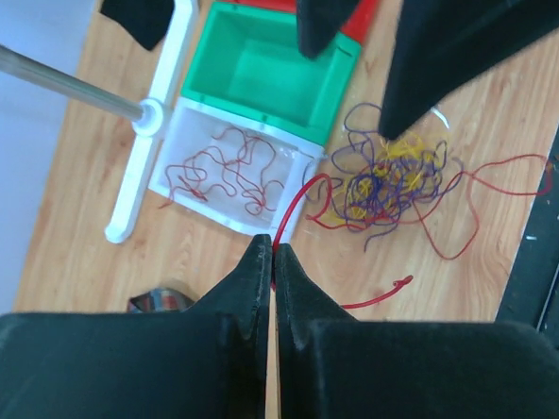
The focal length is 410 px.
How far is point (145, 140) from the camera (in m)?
0.59
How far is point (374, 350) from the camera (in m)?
0.03
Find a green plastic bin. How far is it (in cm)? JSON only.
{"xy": [252, 78], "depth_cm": 54.3}
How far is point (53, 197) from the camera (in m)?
0.69
